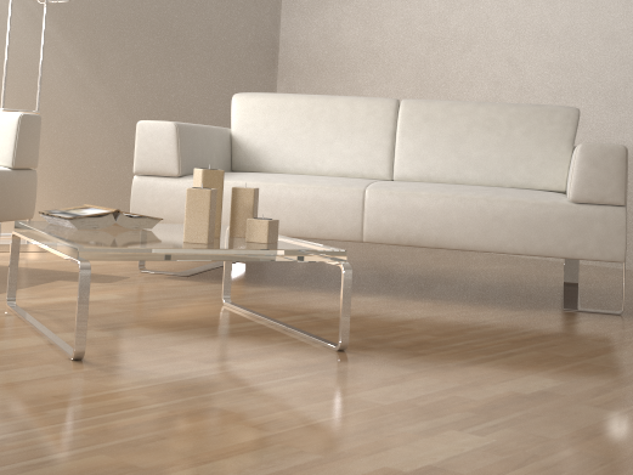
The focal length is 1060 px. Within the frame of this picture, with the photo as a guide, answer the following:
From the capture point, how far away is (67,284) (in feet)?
12.1

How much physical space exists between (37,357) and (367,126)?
7.33 ft

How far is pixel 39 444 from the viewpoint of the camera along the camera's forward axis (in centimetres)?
180

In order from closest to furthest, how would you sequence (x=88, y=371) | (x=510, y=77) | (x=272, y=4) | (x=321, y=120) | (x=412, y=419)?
(x=412, y=419) → (x=88, y=371) → (x=321, y=120) → (x=510, y=77) → (x=272, y=4)

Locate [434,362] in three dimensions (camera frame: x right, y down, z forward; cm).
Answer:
(29, 30, 270)

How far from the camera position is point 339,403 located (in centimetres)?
221

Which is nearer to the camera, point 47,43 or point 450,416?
point 450,416

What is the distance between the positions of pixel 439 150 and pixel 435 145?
25 millimetres

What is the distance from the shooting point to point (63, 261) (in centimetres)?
435

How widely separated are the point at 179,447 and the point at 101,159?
160 inches

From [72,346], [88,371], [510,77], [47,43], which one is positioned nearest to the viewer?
[88,371]

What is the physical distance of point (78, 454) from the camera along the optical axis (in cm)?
176

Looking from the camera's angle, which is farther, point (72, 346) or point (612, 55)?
point (612, 55)

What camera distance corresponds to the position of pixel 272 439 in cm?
192

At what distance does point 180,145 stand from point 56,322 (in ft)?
3.82

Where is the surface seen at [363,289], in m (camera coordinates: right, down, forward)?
(0.17, 0.19, 4.03)

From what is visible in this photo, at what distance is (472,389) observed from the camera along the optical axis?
2.43m

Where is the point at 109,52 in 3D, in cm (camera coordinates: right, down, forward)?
(-112, -99, 567)

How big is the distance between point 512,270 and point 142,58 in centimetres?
234

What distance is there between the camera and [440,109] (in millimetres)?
4369

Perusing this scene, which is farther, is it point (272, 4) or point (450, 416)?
point (272, 4)

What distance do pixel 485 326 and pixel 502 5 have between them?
9.64ft

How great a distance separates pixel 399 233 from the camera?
3762 millimetres
